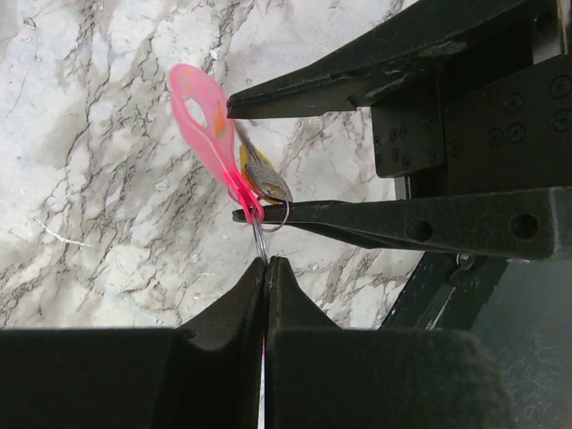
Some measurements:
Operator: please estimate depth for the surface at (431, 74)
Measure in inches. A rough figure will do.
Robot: 6
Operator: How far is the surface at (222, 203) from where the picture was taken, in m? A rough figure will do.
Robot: 0.32
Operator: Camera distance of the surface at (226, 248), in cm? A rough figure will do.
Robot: 33
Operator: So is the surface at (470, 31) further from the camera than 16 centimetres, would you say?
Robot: no
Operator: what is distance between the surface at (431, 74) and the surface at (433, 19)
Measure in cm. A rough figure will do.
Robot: 3
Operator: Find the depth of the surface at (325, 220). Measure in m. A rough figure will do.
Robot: 0.15
